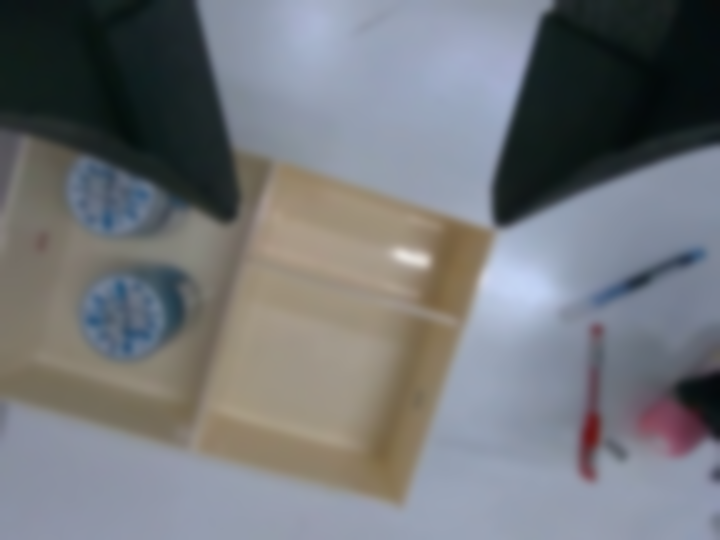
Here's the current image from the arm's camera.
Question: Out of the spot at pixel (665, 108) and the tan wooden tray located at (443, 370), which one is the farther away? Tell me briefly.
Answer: The tan wooden tray located at (443, 370), I'd say.

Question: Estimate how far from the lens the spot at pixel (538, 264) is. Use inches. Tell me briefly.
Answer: Looks like 15.7 inches.

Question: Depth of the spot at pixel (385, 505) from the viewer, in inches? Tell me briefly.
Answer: Approximately 16.1 inches.

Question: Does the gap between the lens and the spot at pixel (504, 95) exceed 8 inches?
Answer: yes

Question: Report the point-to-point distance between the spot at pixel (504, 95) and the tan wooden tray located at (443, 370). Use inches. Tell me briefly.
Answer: I get 9.6 inches.

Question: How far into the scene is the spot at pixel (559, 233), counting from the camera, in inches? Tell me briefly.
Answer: Looks like 15.6 inches.

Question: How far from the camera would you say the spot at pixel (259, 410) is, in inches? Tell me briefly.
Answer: About 15.4 inches.

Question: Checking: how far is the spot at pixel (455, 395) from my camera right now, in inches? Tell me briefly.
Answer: Around 15.9 inches.

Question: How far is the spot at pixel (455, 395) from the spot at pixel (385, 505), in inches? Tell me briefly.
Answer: Straight line: 4.8 inches.

